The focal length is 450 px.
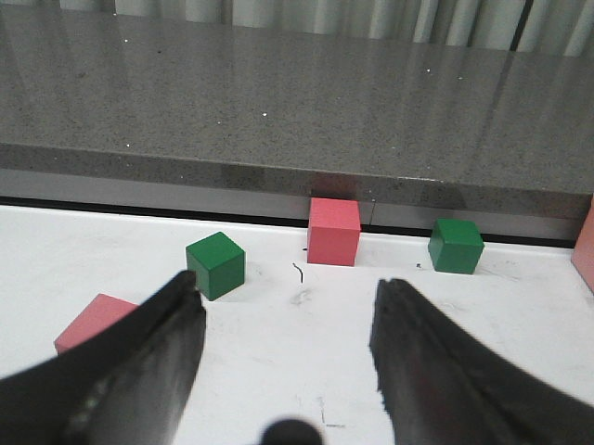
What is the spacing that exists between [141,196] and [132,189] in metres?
0.01

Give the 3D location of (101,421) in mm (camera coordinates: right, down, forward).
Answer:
(-28, 32, 67)

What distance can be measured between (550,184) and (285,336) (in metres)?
0.39

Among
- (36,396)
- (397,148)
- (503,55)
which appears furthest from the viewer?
(503,55)

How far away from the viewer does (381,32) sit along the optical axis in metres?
1.09

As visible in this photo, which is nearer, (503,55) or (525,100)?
(525,100)

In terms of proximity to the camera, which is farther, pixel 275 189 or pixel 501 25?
pixel 501 25

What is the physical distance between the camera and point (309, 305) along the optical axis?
1.672ft

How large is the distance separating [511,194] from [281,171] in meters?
0.29

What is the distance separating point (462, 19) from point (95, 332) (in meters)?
1.03

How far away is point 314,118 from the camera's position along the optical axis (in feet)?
2.28

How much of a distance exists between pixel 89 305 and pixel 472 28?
1051mm

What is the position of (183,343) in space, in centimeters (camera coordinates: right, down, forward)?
(-2.5, 3.1, 10.0)

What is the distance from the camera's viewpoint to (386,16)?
42.23 inches

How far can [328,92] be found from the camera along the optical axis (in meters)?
0.79

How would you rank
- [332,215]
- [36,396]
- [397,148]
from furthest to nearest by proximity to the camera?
1. [397,148]
2. [332,215]
3. [36,396]

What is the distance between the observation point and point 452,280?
0.56 meters

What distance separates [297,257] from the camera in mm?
575

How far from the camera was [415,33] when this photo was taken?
43.03 inches

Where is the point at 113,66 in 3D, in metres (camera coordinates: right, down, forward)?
(-0.322, -0.238, 0.804)

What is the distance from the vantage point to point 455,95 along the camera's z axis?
32.46 inches

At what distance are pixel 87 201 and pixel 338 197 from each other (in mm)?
338

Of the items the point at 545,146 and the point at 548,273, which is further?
the point at 545,146
